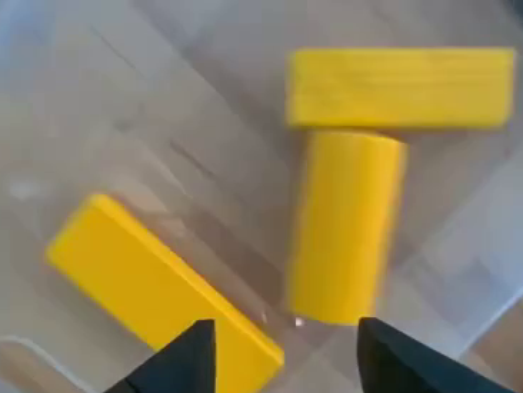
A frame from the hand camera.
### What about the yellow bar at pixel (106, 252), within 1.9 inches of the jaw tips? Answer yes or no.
No

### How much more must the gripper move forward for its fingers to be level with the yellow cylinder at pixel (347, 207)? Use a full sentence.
In the pointing direction, the distance still to close between the jaws and the yellow cylinder at pixel (347, 207) is 0.049 metres.

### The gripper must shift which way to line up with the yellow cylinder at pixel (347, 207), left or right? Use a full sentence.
To grasp the yellow cylinder at pixel (347, 207), the jaws have to slide right.

